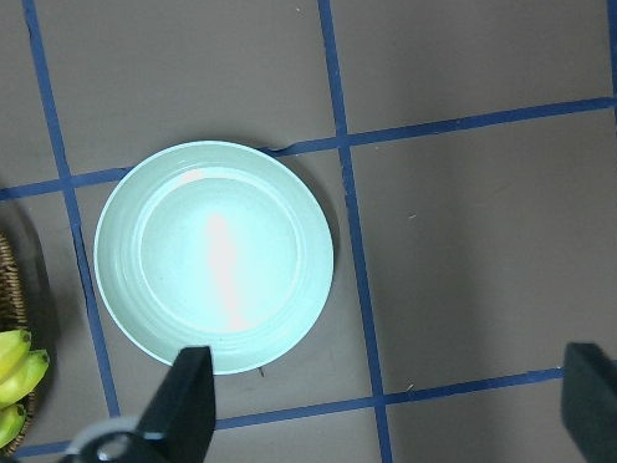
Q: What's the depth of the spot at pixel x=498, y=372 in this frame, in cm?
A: Approx. 52 cm.
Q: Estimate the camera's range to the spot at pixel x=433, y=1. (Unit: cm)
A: Approx. 47 cm.
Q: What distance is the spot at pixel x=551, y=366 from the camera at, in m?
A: Approx. 0.52 m.
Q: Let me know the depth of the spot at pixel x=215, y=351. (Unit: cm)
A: Approx. 52 cm.
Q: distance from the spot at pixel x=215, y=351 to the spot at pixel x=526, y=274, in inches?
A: Approx. 11 in.
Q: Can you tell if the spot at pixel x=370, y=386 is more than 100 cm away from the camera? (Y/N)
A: N.
